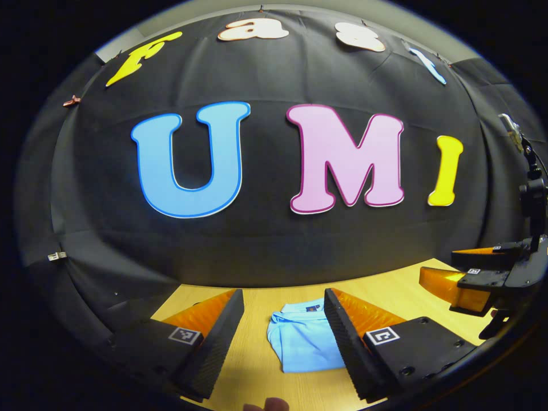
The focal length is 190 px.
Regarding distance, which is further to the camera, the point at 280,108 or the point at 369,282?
the point at 369,282

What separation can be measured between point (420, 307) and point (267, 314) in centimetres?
47.6

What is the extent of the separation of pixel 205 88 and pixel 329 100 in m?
0.322

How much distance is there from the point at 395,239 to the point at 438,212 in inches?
9.05

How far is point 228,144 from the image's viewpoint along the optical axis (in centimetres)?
38.9

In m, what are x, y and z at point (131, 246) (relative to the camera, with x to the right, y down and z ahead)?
(-0.453, 0.141, 0.434)

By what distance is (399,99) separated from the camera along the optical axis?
0.380 meters

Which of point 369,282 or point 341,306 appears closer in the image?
point 341,306

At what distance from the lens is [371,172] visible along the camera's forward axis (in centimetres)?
41.9

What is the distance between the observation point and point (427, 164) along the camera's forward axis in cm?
41.6

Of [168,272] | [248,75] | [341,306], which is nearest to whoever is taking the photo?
[341,306]

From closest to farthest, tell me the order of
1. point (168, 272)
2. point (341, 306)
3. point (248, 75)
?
1. point (341, 306)
2. point (248, 75)
3. point (168, 272)

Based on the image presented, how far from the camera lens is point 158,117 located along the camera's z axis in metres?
0.355

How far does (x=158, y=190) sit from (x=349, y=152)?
1.601 feet

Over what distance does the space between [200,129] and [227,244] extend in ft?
1.108

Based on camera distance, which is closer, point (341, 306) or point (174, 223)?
point (341, 306)

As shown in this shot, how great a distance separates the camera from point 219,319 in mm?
85

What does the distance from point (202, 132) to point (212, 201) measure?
7.59 inches

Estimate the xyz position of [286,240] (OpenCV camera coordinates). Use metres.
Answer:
(0.033, 0.102, 0.465)

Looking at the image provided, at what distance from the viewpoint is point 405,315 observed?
1.039 ft

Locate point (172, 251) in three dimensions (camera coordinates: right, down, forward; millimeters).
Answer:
(-297, 148, 456)

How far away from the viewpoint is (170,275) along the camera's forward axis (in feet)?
1.603

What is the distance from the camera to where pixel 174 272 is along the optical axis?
482 millimetres
